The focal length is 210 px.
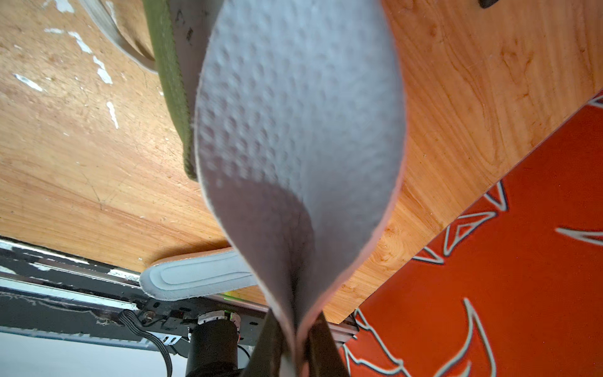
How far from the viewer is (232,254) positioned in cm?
25.2

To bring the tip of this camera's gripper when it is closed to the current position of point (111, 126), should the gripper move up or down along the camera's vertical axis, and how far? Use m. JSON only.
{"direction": "up", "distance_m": 0.093}

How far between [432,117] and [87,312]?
457 mm

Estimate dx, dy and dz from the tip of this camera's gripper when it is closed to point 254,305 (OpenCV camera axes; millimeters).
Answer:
(-62, 120, 224)

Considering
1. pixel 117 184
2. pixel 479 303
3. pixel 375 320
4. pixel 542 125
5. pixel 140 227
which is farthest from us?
pixel 375 320

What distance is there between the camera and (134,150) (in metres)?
0.181

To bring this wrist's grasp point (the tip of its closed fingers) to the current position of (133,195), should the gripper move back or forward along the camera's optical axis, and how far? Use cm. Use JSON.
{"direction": "forward", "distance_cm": 10.4}

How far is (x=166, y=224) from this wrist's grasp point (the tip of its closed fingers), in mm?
186

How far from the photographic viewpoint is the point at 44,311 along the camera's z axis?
235 millimetres

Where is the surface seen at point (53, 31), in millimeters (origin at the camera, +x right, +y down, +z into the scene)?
(-156, -91, 136)

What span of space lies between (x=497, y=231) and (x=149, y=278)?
51.7 cm

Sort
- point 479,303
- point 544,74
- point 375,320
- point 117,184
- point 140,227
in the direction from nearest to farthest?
point 117,184, point 140,227, point 544,74, point 479,303, point 375,320

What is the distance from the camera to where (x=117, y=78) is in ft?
0.508

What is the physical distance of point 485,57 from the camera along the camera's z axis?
22.2 cm

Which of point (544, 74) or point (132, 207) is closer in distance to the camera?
point (132, 207)

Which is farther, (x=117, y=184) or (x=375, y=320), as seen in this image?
(x=375, y=320)

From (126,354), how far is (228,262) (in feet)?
0.707

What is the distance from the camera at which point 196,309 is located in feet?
0.966

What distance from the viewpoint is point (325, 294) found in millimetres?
73

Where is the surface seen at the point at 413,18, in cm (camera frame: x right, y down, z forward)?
(10.5, -13.7, 18.7)

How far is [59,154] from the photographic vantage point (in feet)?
0.552

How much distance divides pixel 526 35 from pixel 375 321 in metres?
0.464

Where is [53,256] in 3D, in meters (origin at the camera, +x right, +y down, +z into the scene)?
(-0.242, 0.068, 0.211)

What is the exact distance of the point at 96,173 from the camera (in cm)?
18.2

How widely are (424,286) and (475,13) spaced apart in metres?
0.390

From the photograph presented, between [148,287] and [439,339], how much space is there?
436 mm

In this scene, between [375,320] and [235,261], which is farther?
[375,320]
